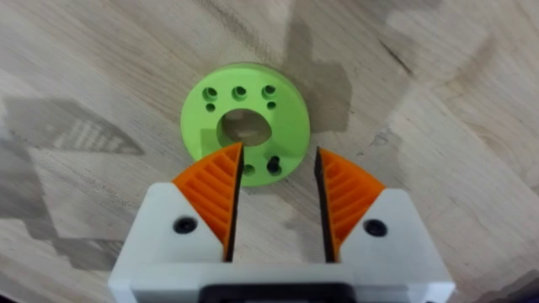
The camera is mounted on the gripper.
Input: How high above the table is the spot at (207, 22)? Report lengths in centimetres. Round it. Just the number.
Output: 0
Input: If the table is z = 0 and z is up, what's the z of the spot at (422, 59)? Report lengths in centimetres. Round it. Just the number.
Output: 0
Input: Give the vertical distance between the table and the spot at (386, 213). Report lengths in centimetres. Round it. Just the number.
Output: 13
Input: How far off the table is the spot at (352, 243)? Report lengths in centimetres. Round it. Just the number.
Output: 14
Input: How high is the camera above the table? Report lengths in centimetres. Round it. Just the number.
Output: 21
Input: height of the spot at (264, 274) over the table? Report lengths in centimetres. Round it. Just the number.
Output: 15
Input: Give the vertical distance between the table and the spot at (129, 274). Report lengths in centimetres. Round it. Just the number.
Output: 15
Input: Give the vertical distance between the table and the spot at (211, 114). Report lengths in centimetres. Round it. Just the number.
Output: 2
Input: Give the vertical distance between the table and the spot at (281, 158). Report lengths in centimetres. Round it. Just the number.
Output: 2
